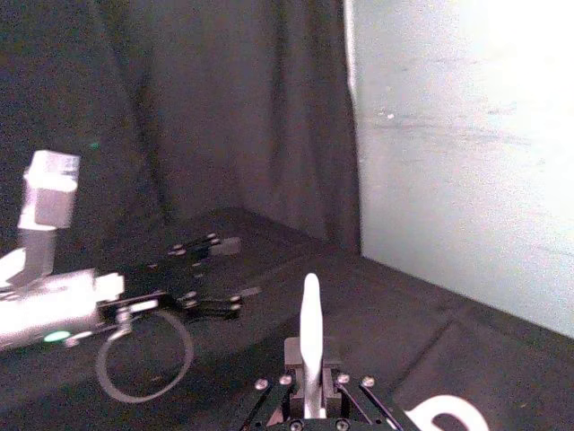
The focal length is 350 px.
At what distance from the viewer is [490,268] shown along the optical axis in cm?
73.9

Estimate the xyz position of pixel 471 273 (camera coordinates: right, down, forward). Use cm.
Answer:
(40.9, 12.7, 77.7)

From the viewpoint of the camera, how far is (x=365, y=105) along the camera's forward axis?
2.770 feet

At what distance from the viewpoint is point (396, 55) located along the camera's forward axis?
743 mm

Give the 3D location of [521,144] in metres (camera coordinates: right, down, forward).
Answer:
(0.417, -0.128, 0.621)

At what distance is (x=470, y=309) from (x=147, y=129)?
65.6 centimetres

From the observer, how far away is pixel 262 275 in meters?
0.571

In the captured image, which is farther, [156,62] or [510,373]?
[156,62]

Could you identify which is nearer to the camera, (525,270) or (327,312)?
(327,312)

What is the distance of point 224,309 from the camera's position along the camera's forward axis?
1.103 ft

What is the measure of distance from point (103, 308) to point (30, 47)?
514mm

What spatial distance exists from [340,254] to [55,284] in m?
0.419

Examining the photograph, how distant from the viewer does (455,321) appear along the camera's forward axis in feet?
1.389

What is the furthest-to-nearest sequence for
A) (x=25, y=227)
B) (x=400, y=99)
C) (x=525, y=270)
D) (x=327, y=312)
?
(x=400, y=99) → (x=525, y=270) → (x=327, y=312) → (x=25, y=227)

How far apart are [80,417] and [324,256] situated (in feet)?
1.295

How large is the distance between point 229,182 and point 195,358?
20.32 inches

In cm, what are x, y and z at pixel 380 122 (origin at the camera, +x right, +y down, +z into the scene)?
(22.2, -22.0, 82.8)

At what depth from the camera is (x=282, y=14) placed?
29.61 inches

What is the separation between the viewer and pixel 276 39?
76.5cm

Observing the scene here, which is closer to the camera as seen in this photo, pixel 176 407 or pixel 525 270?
pixel 176 407

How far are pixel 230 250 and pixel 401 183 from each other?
1.819 feet

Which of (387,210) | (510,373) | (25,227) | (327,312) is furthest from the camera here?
(387,210)

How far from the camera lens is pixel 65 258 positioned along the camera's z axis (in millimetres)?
707
